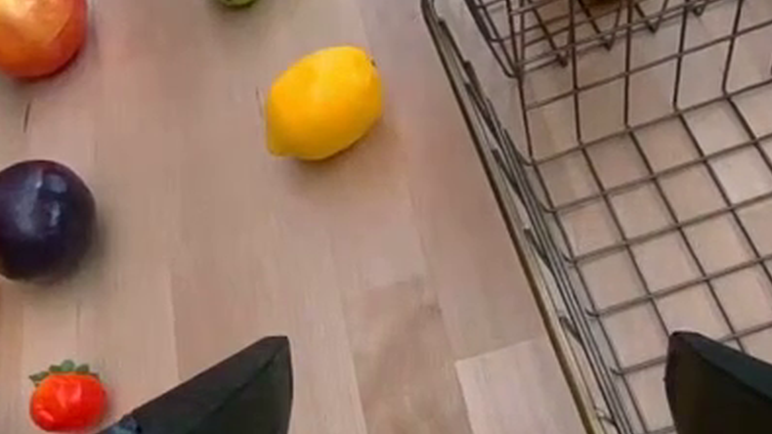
- Is the red tomato at pixel <71, 395> to your left, gripper-wise? True or false?
- True
- is it lined up with the lemon at pixel <323, 108> within 1.1 inches or not
True or false?
- False
- How much should the claw move across and up or down to aim at the small tomato at pixel <18, 0>? Reply in plain English.
- Along its own axes, the gripper should go toward the small tomato at pixel <18, 0> by 10.2 inches to the left and 2.9 inches up.
- Based on the wrist camera, what up or down move of the end effector aligns it with the red tomato at pixel <71, 395>? Reply in plain English.
- Relative to where the jaws point in the wrist view, the red tomato at pixel <71, 395> is 4.4 inches down.
- Could you estimate how far the small tomato at pixel <18, 0> is from the camera? Reply in plain English.
- Seen from the camera, the small tomato at pixel <18, 0> lies at a depth of 15.5 inches.
